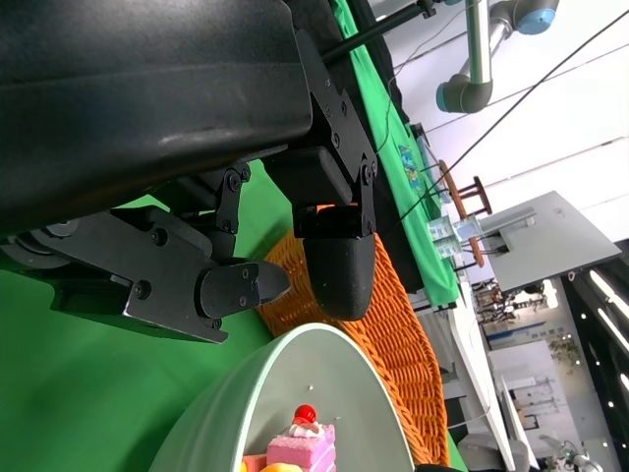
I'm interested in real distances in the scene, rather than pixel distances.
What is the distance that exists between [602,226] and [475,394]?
1.418 m

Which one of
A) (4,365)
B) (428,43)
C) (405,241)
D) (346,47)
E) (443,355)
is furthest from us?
(428,43)

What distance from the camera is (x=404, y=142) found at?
1.091m

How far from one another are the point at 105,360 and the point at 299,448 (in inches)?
4.51

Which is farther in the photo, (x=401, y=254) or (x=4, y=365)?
(x=401, y=254)

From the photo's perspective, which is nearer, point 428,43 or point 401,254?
point 401,254

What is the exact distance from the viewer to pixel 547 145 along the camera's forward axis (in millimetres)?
1805

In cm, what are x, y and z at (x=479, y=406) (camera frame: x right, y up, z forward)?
(48.6, -52.3, 117.3)

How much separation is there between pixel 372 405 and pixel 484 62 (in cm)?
135.6

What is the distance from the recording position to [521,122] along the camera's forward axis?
1.805 metres

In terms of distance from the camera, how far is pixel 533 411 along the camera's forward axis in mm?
5470

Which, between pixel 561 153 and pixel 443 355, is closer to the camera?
pixel 443 355

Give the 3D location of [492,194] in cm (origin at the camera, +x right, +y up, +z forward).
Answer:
(87.0, 21.7, 194.2)

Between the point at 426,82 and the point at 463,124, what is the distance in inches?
11.35

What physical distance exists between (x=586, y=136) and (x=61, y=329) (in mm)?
2144

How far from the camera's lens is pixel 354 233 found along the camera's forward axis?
0.500 feet

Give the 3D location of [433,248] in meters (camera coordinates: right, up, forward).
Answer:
(0.289, -0.029, 0.987)

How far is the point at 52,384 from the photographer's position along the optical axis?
0.570 ft

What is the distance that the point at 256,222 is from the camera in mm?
389

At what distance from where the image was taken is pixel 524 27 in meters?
1.407

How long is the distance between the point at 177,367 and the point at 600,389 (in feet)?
22.039

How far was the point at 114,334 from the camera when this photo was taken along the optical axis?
0.688 ft

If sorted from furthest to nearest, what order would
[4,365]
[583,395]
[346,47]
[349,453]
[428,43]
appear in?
[583,395]
[428,43]
[346,47]
[349,453]
[4,365]
